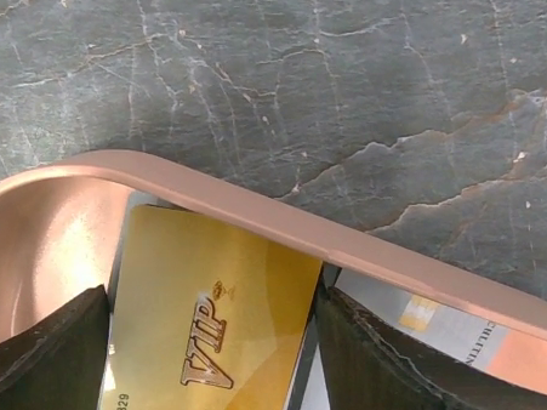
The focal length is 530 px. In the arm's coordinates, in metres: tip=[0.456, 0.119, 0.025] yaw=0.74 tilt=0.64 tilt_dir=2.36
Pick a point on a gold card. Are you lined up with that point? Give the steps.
Gold card: pixel (214, 285)
Spot straight below the gripper: (211, 298)
Offset right in the image: about 0.002 m
Offset up in the image: about 0.006 m
Image right, in the arm's axes = (cos(yaw), sin(yaw)) = (cos(0.74), sin(0.74)) = (0.738, 0.674)
Image up, in the arm's axes = (-sin(yaw), cos(yaw)) = (-0.674, 0.738)
Move = offset right * image right + offset up * image up = 0.002 * (0.738, 0.674) + 0.006 * (-0.674, 0.738) = (-0.003, 0.006) m
Target = tip + move = (0.456, 0.119) + (-0.003, 0.006) = (0.453, 0.125) m
Length of the move = sqrt((-0.003)^2 + 0.006^2) = 0.007 m
Lined up (within 0.02 m)? 0.007 < 0.02, so yes
